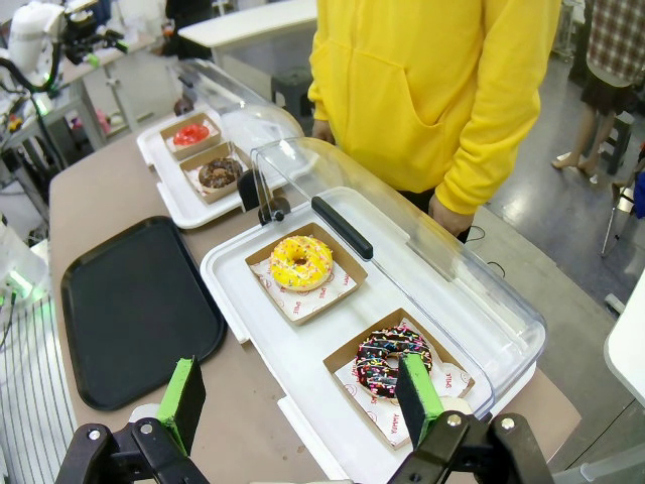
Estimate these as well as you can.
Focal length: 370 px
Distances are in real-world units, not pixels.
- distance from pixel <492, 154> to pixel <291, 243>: 324 millimeters.
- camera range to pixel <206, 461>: 382 millimeters.
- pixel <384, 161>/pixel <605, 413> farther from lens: Pixel <605, 413>.
